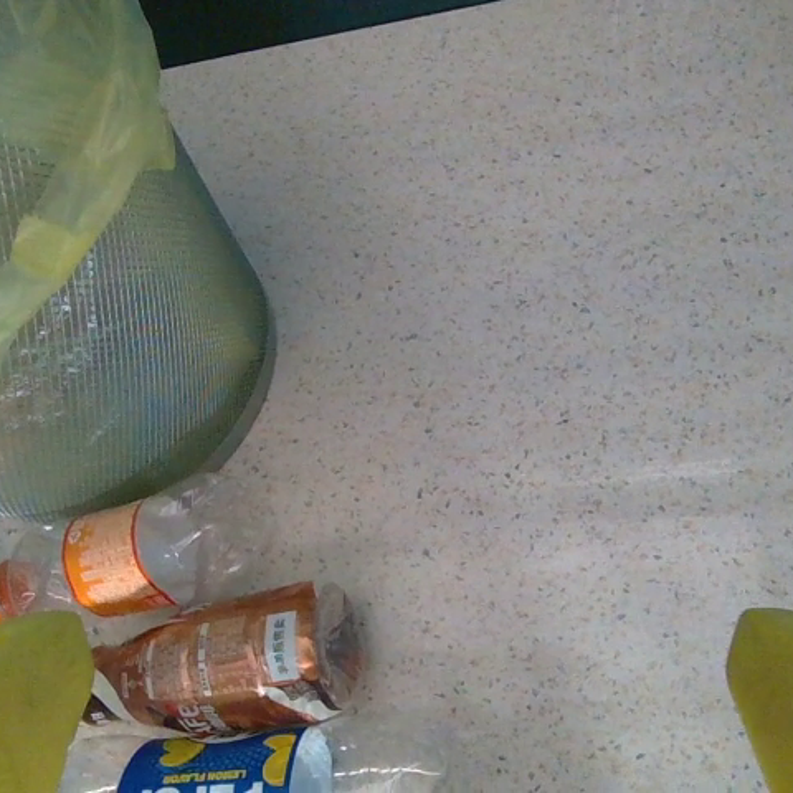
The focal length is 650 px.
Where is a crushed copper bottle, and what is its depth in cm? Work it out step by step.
Position in the image: (268, 660)
Opposite edges: (213, 605), (231, 735)
Size in pixels = √((231 − 213)² + (735 − 605)²) = 131 px
Actual size ≈ 5.7 cm
Distance = focal length × actual size ÷ size in pixels = 650 × 5.7 ÷ 131 = 28.3 cm
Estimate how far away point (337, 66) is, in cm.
49.5
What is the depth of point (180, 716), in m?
0.28
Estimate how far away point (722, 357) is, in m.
0.34
